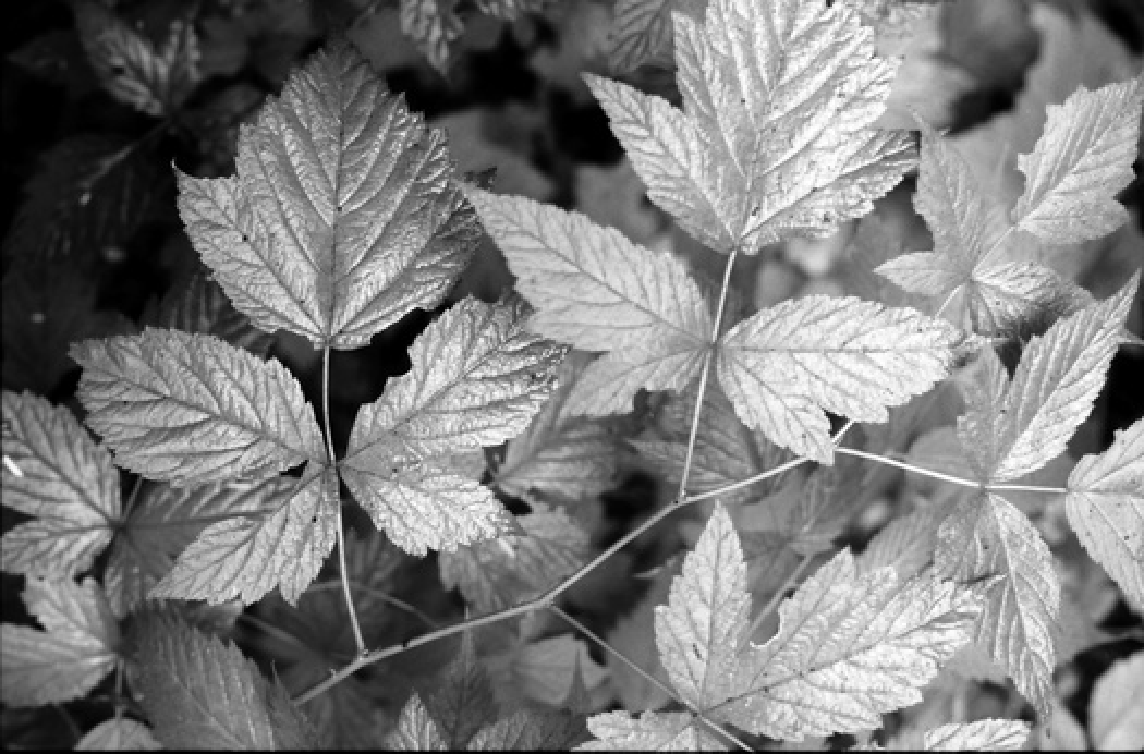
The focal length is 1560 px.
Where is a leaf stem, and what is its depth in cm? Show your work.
Location: (704, 375)
Edges: (678, 500), (735, 247)
Apparent span = √((735 − 678)² + (500 − 247)²) = 259 px
True span ≈ 6.2 cm
Depth = focal length × true span / apparent span = 1560 × 6.2 / 259 = 37.3 cm
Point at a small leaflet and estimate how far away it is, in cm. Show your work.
Location: (332, 210)
Edges: (288, 330), (380, 79)
Apparent span = √((380 − 288)² + (330 − 79)²) = 267 px
True span ≈ 6.3 cm
Depth = focal length × true span / apparent span = 1560 × 6.3 / 267 = 36.8 cm
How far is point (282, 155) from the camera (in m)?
0.37
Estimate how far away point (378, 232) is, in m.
0.37
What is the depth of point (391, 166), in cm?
36.9
